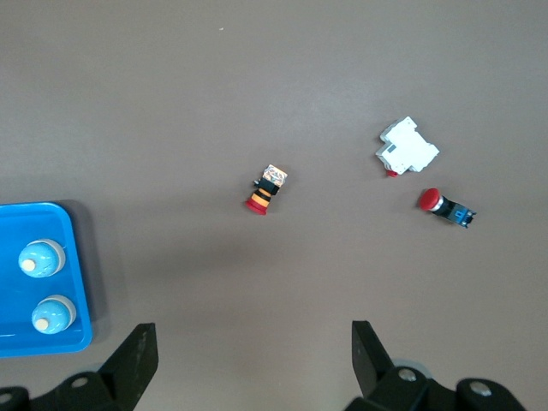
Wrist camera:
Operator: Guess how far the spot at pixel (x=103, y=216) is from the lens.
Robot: 55.3 cm
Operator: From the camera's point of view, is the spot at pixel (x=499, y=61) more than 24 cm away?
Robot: yes
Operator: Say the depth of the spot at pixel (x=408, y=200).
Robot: 54.3 cm
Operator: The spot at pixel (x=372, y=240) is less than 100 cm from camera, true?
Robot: yes
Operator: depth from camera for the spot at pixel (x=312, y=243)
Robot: 55.7 cm
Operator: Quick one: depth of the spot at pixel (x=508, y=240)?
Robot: 55.3 cm
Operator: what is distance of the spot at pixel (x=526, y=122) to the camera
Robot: 51.8 cm
